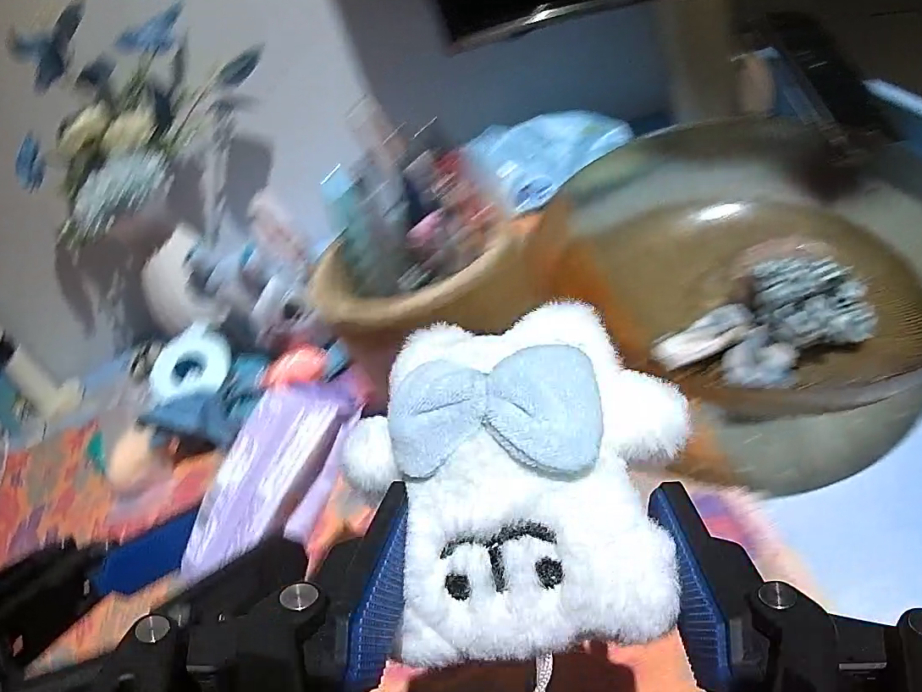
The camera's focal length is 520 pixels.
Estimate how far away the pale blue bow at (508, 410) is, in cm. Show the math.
True size: about 4.7 cm
Edge pixels: (388, 413), (600, 409)
Size in the image = sqrt((600 - 388)^2 + (413 - 409)^2) = 212 px
Depth = focal length * true size / size in the image = 520 * 4.7 / 212 = 11.5 cm
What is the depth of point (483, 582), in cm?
9.7
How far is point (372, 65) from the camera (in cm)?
46.5
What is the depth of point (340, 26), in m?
0.428
